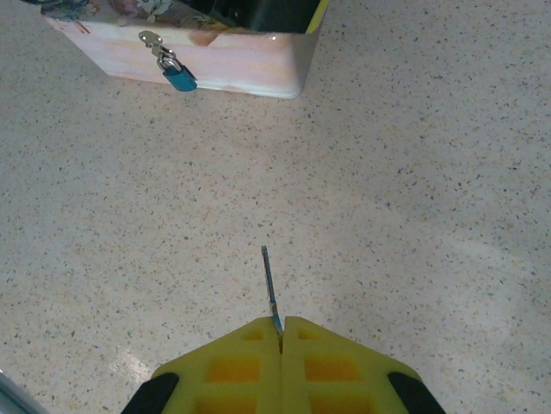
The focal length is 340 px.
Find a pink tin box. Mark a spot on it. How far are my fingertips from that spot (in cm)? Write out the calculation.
Where the fingertips would meet: pixel (281, 335), depth: about 9.3 cm
Pink tin box: pixel (226, 59), depth: about 28.9 cm
Ahead = object depth - fingertip depth = 28.9 - 9.3 = 19.6 cm
Right of the fingertips: about -4.4 cm
Down from the fingertips: about -16.4 cm
Total distance = sqrt(ahead^2 + right^2 + down^2) = sqrt(19.6^2 + (-4.4)^2 + (-16.4)^2) = 25.9 cm
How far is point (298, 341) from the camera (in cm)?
7.6
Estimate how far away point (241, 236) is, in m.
0.300
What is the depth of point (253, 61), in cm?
28.2
